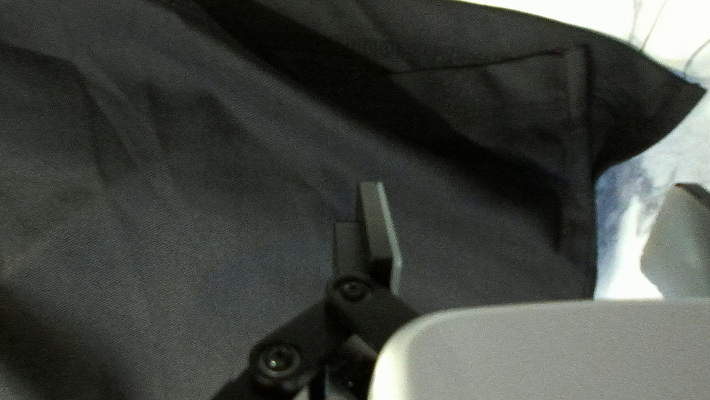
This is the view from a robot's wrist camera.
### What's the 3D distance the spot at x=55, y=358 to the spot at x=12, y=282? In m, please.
0.039

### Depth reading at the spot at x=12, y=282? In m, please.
0.208

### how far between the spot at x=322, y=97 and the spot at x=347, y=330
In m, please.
0.129

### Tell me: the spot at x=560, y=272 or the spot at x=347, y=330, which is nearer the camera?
spot at x=347, y=330

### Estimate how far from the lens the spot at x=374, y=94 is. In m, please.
0.206

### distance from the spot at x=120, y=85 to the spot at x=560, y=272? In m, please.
0.204

